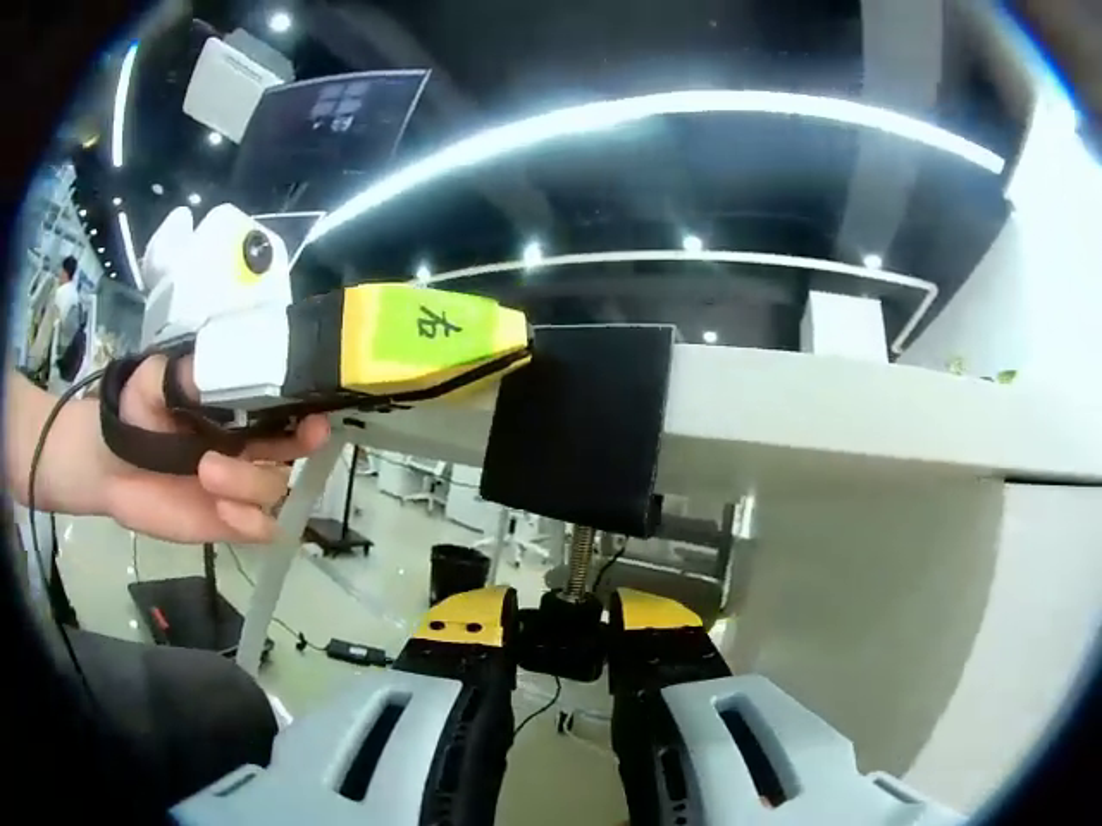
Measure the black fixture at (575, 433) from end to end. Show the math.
Real span ~ 5.2 cm
Endpoints: (569, 523), (583, 325)
Span in the image = sqrt((583 - 569)**2 + (523 - 325)**2) = 198 px
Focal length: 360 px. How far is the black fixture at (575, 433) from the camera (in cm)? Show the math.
Depth = focal length * real span / span in the image = 360 * 5.2 / 198 = 9.5 cm
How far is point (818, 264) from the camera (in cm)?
238.1
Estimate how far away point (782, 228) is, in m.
2.346
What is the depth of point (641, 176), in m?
2.312
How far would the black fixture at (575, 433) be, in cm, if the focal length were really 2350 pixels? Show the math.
Depth = focal length * real span / span in the image = 2350 * 5.2 / 198 = 61.7 cm
